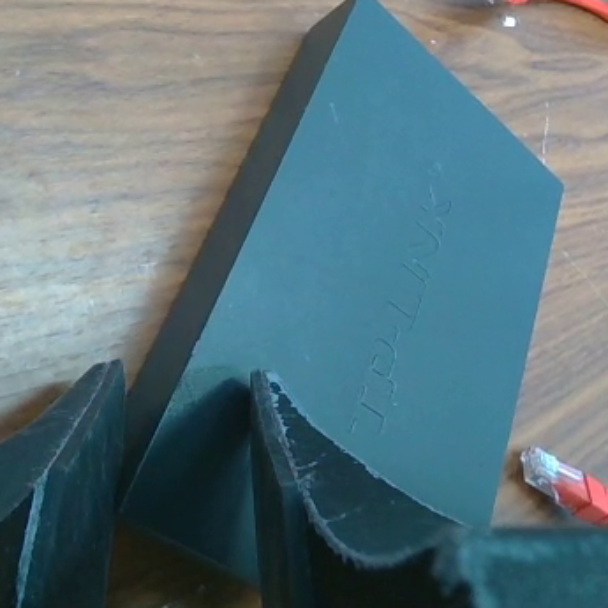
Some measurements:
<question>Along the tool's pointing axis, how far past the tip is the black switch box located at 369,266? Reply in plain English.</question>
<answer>Projected onto the approach axis, the distance from the fingertips to the black switch box located at 369,266 comes to 3.9 cm.</answer>
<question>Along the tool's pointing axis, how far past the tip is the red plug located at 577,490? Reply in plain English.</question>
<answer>Projected onto the approach axis, the distance from the fingertips to the red plug located at 577,490 comes to 1.3 cm.</answer>
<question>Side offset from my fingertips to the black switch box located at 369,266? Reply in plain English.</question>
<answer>The arm's lateral step to align the jaws with the black switch box located at 369,266 is 4.5 cm right.</answer>
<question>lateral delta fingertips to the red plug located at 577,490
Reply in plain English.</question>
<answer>Lining my fingers up with the red plug located at 577,490 takes a sideways move of 12.2 cm right.</answer>
